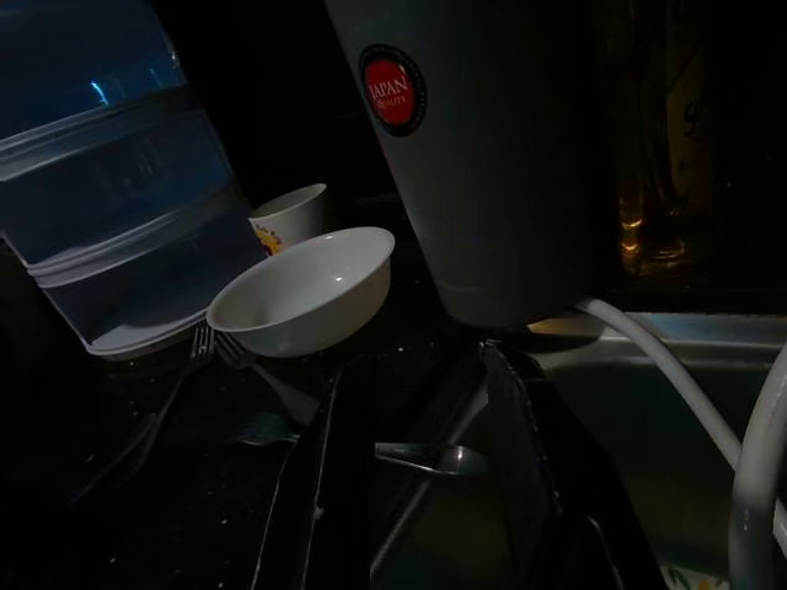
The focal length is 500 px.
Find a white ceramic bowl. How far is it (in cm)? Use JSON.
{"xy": [312, 288], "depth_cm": 43.6}
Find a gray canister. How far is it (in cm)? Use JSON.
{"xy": [469, 89], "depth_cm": 24.9}
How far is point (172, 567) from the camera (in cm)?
22.9
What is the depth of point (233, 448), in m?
0.298
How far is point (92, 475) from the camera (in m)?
0.320
